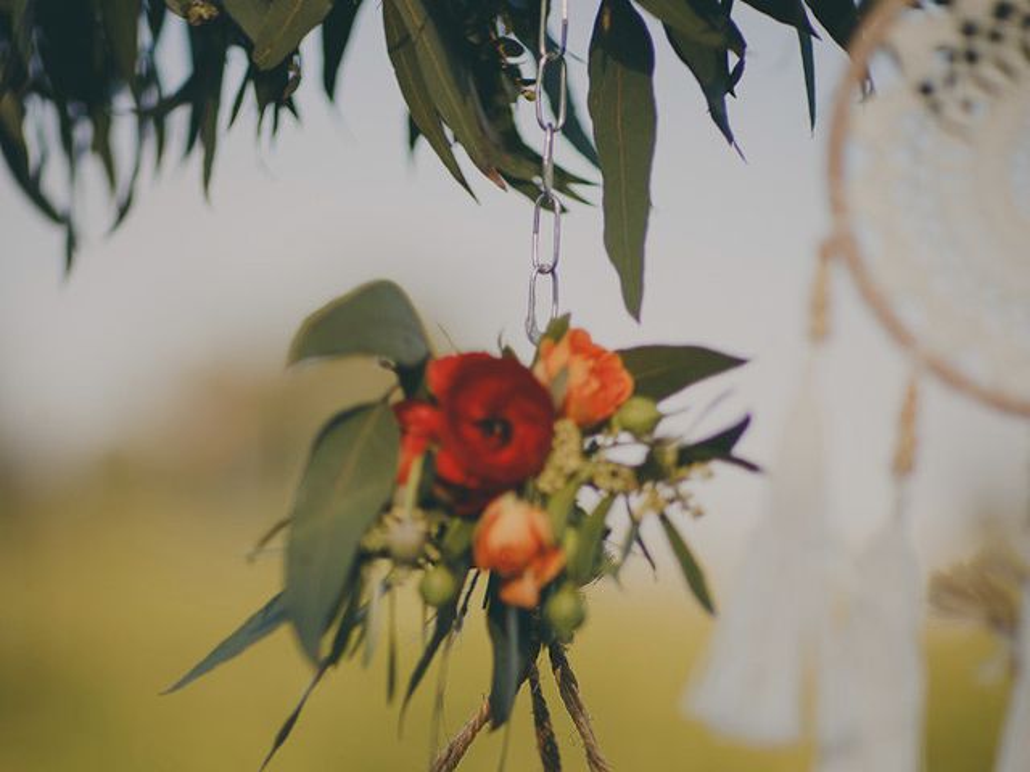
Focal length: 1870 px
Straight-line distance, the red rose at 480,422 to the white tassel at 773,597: 13.8 cm.
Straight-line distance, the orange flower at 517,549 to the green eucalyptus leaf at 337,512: 6.7 cm.
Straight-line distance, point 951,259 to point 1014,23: 8.4 cm.
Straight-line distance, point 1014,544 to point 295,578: 24.8 cm.
